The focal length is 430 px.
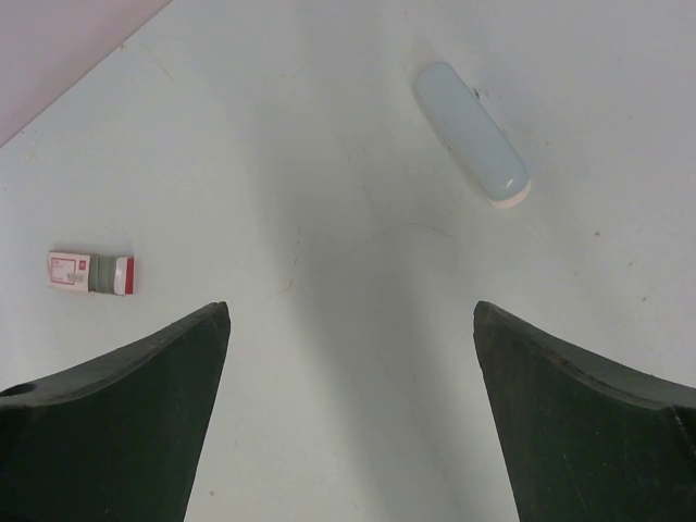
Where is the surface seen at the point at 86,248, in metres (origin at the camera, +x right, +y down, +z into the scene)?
(-0.289, -0.017, 0.457)

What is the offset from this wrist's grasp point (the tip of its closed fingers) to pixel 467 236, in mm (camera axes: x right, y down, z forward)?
(83, -37, 158)

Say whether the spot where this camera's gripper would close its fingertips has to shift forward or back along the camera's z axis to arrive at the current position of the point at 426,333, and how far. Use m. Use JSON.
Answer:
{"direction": "forward", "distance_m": 0.168}

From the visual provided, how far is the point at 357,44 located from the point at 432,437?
31.2 cm

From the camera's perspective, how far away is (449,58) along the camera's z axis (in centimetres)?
31.2

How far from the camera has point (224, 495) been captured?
1.264 ft

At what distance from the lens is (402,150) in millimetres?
325

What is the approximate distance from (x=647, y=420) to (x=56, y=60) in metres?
0.552

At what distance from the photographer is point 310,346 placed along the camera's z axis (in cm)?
35.3

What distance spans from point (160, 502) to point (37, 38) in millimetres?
475

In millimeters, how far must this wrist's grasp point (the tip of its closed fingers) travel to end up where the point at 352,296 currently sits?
190

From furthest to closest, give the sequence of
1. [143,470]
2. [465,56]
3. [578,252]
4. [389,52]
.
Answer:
1. [389,52]
2. [465,56]
3. [578,252]
4. [143,470]

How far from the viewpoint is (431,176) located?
0.317 meters

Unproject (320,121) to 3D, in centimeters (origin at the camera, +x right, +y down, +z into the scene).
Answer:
(-2.7, -11.8, 35.1)

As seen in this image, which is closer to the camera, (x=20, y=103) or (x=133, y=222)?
(x=133, y=222)

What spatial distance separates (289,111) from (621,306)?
11.44 inches

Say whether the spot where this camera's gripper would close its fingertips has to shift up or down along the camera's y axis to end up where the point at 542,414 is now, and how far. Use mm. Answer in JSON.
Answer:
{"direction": "down", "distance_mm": 17}

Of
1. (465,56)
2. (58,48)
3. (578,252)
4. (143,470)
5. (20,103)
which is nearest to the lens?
(143,470)

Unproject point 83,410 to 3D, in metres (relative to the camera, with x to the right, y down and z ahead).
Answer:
(-0.045, 0.024, 0.070)

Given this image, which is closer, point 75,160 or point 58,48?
point 58,48

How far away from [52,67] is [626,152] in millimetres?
529

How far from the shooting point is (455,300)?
31.0 cm

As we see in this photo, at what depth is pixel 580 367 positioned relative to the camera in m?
0.087

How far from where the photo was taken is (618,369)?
0.087 metres

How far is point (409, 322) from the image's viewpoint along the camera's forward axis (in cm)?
32.2

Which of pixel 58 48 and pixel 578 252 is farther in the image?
pixel 58 48

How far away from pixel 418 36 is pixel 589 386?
0.313 metres
